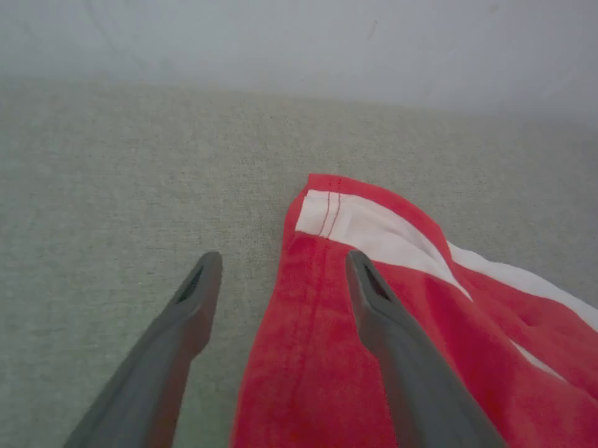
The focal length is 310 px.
**Question:** How far away from the viewer does pixel (x=511, y=250) sit?
a: 9.5 centimeters b: 20.3 centimeters c: 43.0 centimeters
**Answer:** b

**Question:** Quick one: depth of pixel (x=227, y=27)?
a: 27.9 centimeters b: 7.2 centimeters c: 14.1 centimeters
**Answer:** a

**Question:** So how far away from us is pixel (x=73, y=22) in this picture?
a: 15.2 centimeters b: 25.6 centimeters
**Answer:** b

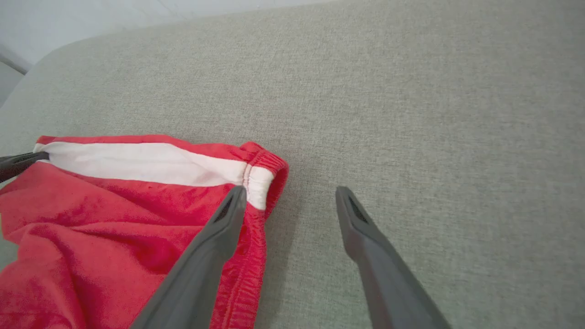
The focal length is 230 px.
**Question:** How far away from the viewer does pixel (x=223, y=253) sit?
a: 4.9 centimeters b: 3.0 centimeters c: 12.6 centimeters d: 7.8 centimeters
**Answer:** d

**Question:** Quick one: depth of pixel (x=122, y=217)?
a: 8.1 centimeters b: 15.6 centimeters
**Answer:** b

**Question:** So how far away from us is pixel (x=53, y=182) in this picture?
a: 10.8 centimeters b: 31.4 centimeters c: 18.4 centimeters
**Answer:** c

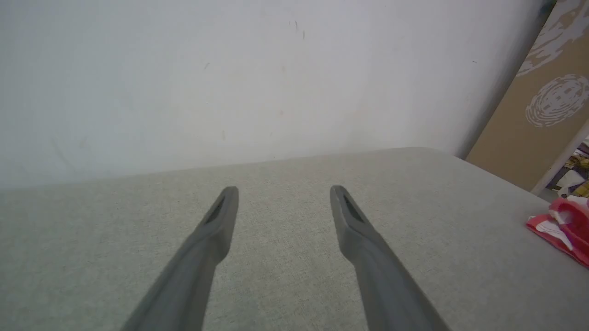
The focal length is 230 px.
**Question:** How far away from the viewer does pixel (x=128, y=162) sit?
a: 13.0 centimeters b: 7.4 centimeters c: 22.9 centimeters d: 40.4 centimeters
**Answer:** d

**Question:** Quick one: depth of pixel (x=403, y=69)?
a: 58.5 centimeters b: 89.9 centimeters c: 138.2 centimeters d: 38.1 centimeters
**Answer:** a

**Question:** So how far away from us is pixel (x=169, y=101) in this picture?
a: 156.6 centimeters b: 77.5 centimeters c: 316.2 centimeters d: 38.4 centimeters
**Answer:** d

